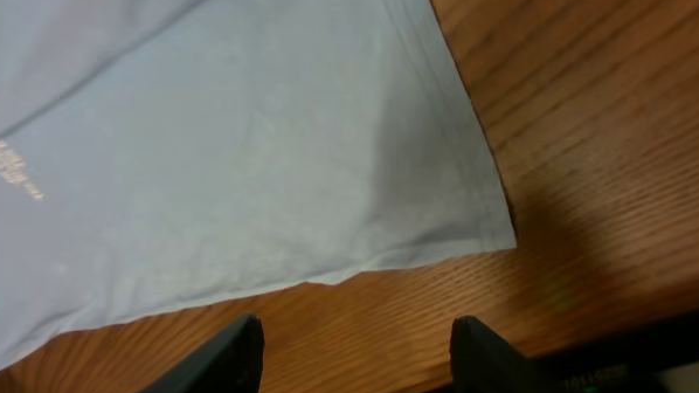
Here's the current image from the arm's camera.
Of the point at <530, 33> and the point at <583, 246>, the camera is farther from the point at <583, 246>.
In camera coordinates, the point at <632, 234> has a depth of eighteen centimetres.
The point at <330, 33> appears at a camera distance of sixteen centimetres.
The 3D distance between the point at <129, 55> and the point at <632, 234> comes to twenty-five centimetres.
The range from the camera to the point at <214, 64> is seventeen centimetres.
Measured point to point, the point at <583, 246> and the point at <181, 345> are twenty-nine centimetres apart.
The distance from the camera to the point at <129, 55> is eighteen centimetres.
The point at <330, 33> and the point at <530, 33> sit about eight centimetres from each other.
